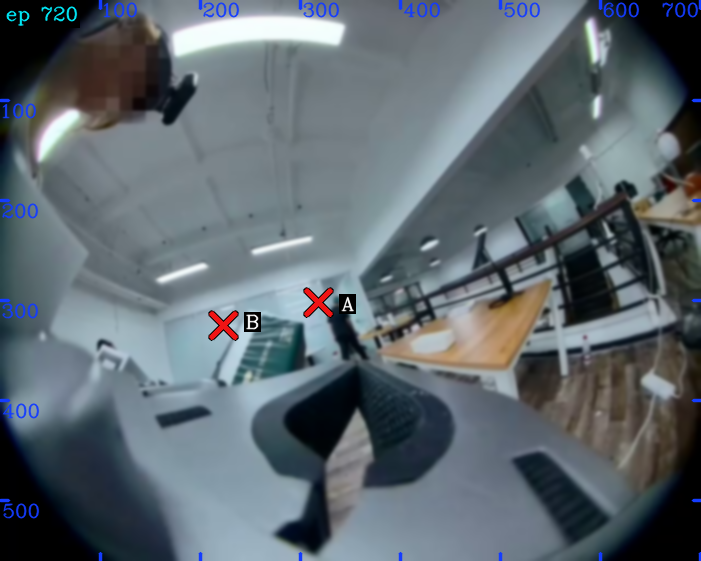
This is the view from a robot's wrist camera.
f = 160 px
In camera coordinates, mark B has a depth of 328 centimetres.
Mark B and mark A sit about 240 centimetres from each other.
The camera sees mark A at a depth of 395 centimetres.
